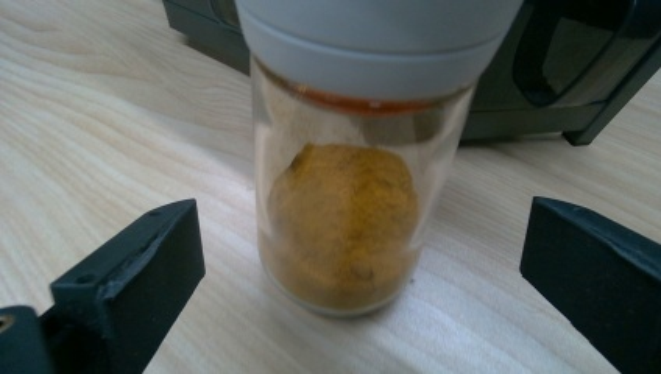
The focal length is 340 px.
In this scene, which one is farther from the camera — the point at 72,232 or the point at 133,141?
the point at 133,141

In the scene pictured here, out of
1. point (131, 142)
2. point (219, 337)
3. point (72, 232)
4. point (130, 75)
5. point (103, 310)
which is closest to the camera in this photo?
point (103, 310)

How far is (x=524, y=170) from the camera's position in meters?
0.20

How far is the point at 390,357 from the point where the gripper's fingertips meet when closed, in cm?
6.2

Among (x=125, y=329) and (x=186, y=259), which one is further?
(x=186, y=259)

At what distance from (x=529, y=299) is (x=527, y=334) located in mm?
16

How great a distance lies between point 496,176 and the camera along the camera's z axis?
192 mm

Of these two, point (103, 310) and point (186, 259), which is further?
point (186, 259)

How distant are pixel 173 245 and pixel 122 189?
0.438 ft

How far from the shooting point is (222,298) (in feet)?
0.47

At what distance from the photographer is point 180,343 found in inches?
5.18

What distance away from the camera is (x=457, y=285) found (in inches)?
5.94

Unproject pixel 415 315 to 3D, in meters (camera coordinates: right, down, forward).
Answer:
(0.035, 0.053, 0.140)

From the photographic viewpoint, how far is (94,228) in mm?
167

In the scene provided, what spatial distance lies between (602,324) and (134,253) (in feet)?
0.31

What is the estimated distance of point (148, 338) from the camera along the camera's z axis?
67mm

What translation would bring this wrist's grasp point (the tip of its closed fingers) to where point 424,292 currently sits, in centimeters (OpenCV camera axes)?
(3.3, 4.0, 3.5)

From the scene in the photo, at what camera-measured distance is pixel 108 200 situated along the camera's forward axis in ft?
0.58

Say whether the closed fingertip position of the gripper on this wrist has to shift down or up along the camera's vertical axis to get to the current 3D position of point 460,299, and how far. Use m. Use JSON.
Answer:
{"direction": "down", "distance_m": 0.043}

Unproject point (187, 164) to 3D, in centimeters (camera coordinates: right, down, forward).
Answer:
(-8.0, -1.3, 19.1)

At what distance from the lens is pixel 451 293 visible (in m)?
0.15

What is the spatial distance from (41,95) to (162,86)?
8.5 centimetres

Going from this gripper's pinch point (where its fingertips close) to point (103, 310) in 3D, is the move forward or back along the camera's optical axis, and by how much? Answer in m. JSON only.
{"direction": "back", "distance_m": 0.058}

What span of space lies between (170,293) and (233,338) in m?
0.07

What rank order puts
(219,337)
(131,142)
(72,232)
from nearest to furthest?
1. (219,337)
2. (72,232)
3. (131,142)

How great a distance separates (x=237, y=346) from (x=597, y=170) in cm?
21.7

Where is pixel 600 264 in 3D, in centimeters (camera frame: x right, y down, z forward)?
(5.5, 1.6, 6.8)
